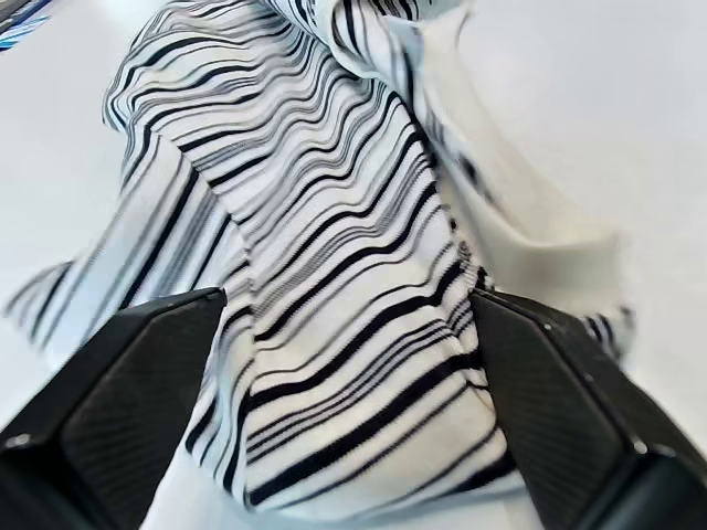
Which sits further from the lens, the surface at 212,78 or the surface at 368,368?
The surface at 212,78.
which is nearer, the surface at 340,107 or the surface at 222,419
The surface at 222,419.
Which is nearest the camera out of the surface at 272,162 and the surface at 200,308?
The surface at 200,308.
